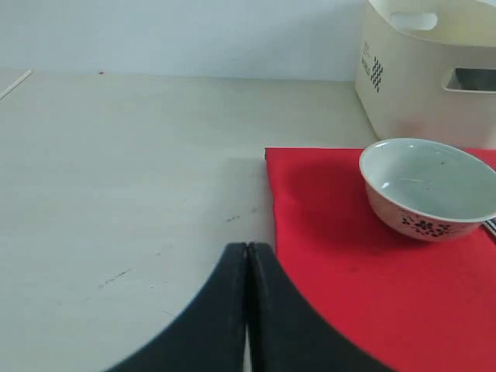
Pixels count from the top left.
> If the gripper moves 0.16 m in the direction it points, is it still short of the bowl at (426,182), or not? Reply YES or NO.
YES
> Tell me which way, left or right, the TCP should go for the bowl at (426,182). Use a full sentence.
From the hand's current position, the bowl at (426,182) is to the right.
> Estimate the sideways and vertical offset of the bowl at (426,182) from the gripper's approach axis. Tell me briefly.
The gripper should go 0.183 m right and 0.080 m down.
